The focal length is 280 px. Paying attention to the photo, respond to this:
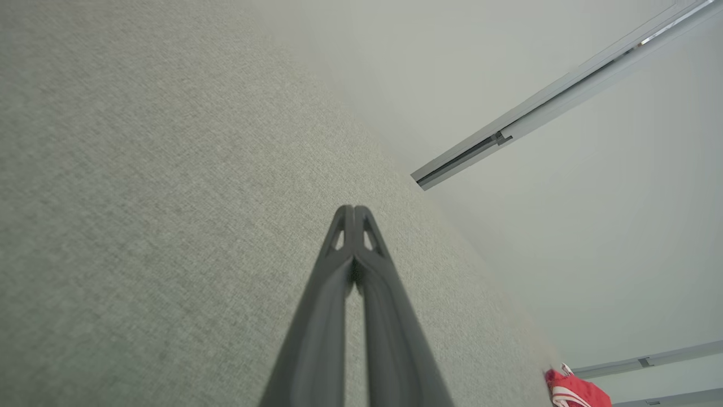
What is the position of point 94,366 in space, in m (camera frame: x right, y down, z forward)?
(-0.103, 0.067, 0.100)

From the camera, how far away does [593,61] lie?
55.1cm

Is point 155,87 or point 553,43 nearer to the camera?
point 155,87

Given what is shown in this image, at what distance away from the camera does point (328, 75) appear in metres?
0.679

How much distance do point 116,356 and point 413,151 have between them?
0.699 m

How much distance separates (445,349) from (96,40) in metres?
0.355

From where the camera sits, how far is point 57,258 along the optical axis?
0.351 ft

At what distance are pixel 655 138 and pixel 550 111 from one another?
242 millimetres

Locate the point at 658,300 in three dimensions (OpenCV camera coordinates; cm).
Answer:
(92.6, 33.3, 81.1)

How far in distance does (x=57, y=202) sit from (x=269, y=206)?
10.5 centimetres

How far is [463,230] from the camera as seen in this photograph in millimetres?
843

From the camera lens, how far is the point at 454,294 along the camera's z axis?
1.065 feet

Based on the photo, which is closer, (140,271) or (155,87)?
(140,271)

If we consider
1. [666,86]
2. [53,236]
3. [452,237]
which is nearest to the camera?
[53,236]

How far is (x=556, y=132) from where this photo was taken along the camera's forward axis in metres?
0.641

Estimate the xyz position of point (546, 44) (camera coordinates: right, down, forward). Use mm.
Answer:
(380, -307, 554)

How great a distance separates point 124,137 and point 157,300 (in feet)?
0.298

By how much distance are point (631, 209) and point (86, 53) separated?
40.17 inches

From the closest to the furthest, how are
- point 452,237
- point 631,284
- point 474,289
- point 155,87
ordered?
point 155,87, point 474,289, point 452,237, point 631,284

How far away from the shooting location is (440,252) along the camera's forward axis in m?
0.356

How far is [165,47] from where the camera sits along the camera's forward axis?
7.95 inches

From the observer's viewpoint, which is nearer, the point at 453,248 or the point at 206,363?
the point at 206,363

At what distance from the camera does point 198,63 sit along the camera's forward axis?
0.217 metres
